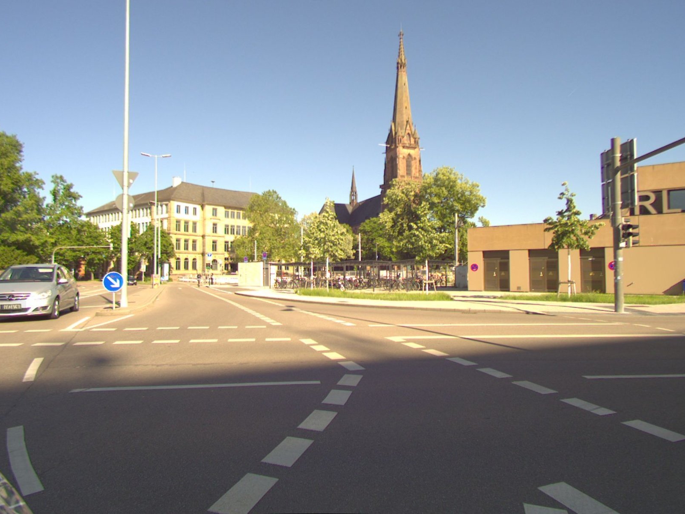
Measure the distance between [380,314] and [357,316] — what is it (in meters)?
1.22

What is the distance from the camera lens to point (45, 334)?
344 inches

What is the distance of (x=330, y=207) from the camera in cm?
2757

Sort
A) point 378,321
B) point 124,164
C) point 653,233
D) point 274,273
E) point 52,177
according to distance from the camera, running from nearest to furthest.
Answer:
point 378,321 < point 124,164 < point 653,233 < point 274,273 < point 52,177

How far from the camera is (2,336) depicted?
858 centimetres

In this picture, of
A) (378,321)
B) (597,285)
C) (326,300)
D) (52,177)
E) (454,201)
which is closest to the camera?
(378,321)

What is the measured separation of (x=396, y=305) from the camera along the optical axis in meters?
17.7

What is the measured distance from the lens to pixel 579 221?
2102 centimetres

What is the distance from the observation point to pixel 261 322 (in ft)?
36.8

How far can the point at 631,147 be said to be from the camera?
15.8m

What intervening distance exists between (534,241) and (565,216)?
7.79 m

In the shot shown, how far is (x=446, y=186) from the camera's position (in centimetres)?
7743

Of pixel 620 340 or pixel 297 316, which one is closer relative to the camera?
pixel 620 340

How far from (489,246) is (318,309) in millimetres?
19081

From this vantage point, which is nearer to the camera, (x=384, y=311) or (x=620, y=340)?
(x=620, y=340)

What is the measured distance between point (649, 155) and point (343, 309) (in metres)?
11.4

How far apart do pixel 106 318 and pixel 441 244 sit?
19.3 m

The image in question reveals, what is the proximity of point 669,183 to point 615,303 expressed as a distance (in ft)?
36.2

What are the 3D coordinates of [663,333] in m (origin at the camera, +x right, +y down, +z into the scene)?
(6.92, 1.61, 9.62)

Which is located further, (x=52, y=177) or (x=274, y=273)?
(x=52, y=177)

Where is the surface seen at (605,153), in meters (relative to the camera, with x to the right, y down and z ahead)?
(10.20, -3.91, 17.12)

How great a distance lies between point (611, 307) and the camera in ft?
56.2

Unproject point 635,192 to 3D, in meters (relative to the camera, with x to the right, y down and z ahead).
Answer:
(10.31, -2.21, 15.60)
